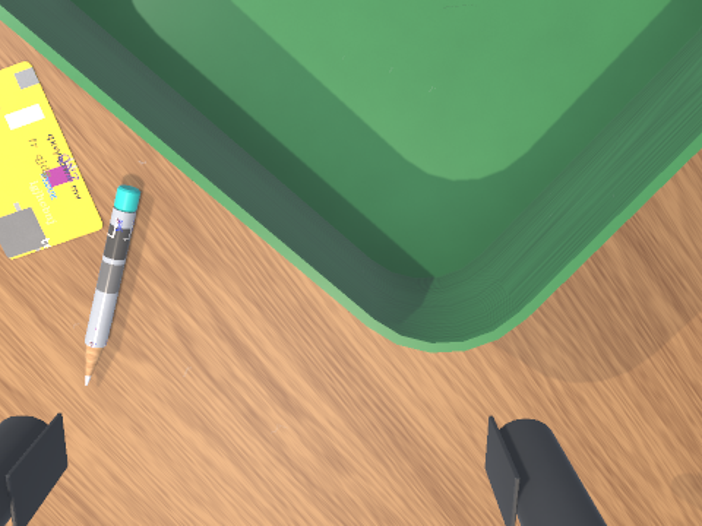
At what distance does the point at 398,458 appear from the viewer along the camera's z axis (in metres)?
0.373

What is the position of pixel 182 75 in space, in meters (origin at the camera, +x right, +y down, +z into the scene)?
(-0.080, -0.089, 0.316)

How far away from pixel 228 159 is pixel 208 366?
12.5cm

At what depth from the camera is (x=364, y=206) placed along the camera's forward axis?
1.087 ft

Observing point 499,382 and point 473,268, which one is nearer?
point 473,268

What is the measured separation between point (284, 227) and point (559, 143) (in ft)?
0.476

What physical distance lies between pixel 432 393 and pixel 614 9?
0.690 feet

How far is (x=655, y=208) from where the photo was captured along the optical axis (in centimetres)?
33.2

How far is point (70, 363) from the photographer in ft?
1.182

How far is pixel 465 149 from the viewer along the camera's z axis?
323 mm

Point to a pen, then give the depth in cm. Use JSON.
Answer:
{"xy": [110, 275], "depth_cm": 33.5}

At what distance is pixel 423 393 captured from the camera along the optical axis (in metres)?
0.362

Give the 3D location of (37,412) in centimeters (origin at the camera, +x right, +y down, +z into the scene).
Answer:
(-17.2, 8.2, 36.9)

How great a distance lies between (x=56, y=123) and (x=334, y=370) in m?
0.186

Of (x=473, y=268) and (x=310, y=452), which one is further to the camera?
(x=310, y=452)

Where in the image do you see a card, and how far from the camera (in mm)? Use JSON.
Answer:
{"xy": [16, 159], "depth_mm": 330}

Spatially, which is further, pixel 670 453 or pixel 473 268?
pixel 670 453

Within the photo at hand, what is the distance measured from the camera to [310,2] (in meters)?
0.306

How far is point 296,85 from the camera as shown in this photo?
316 millimetres
